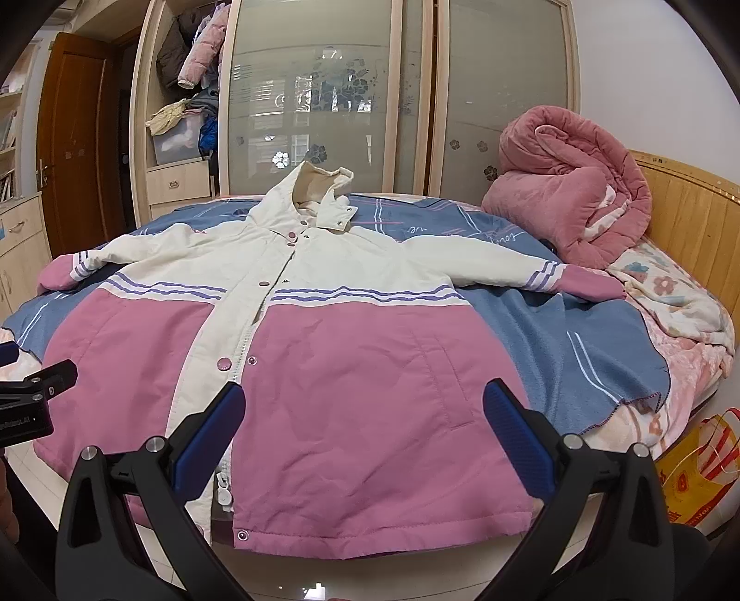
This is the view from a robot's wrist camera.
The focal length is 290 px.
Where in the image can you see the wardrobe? 323,92
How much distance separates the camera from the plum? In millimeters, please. Not found.
